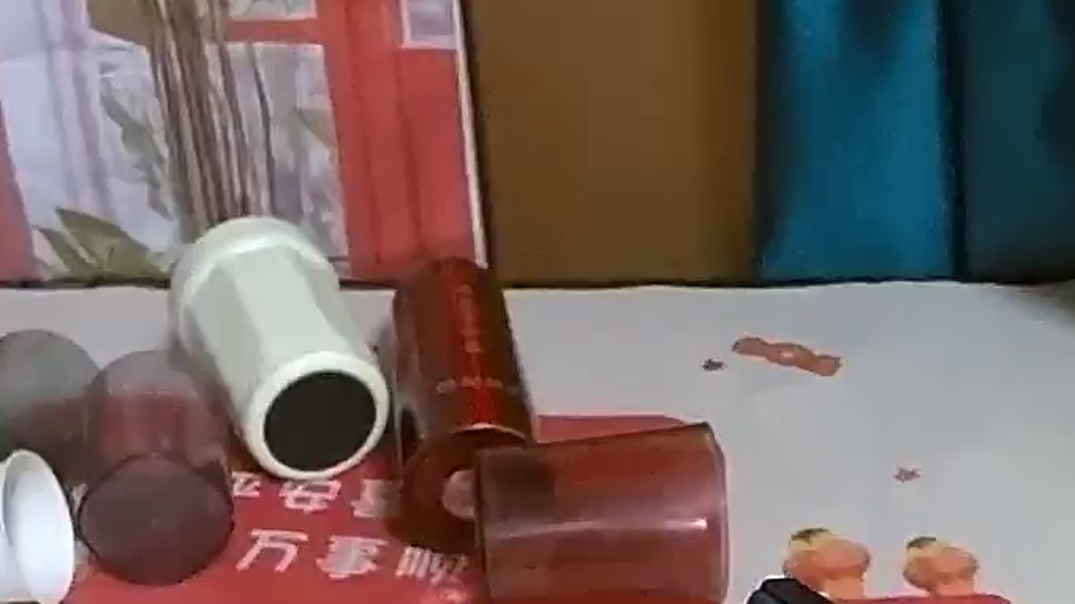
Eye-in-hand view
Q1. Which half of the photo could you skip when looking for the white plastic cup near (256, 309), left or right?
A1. Right.

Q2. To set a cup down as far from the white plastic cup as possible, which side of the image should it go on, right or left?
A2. Right.

